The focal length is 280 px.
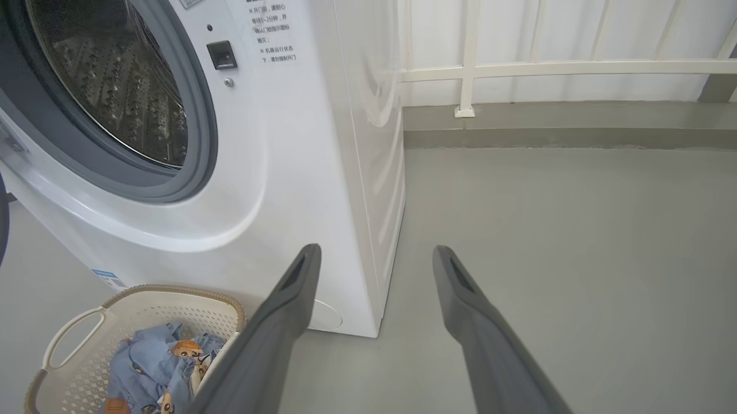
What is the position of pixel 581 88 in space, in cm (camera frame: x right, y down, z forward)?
(72.1, -39.8, 92.3)

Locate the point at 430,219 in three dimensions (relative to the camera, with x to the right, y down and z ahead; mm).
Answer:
(157, 34, 707)

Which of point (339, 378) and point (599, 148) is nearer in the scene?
point (339, 378)

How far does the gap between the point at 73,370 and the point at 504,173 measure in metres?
1.006

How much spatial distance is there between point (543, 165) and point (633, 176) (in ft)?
0.713

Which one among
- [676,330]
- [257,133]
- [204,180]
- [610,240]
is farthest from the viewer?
[610,240]

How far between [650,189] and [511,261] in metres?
0.460

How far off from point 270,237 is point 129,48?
1.378ft

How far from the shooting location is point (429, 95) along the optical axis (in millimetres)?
1004

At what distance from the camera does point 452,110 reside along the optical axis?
1033 millimetres

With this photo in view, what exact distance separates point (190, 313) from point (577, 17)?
1192 mm

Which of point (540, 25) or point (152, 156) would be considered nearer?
point (152, 156)

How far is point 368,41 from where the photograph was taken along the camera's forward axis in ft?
1.016

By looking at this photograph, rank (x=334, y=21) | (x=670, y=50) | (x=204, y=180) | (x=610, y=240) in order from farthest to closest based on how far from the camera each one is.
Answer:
(x=670, y=50) → (x=610, y=240) → (x=204, y=180) → (x=334, y=21)

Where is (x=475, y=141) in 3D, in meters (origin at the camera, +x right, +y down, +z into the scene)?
(0.352, -0.213, 0.920)

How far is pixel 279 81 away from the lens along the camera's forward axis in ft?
0.733

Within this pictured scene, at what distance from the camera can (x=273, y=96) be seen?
9.15 inches

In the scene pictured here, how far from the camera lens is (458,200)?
2.468 ft

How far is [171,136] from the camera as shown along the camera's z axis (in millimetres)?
469

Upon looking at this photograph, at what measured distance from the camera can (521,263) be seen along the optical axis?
22.35 inches

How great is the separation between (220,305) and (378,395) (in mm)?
279

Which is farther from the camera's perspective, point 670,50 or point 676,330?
point 670,50

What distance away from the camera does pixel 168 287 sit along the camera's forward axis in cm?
46.1
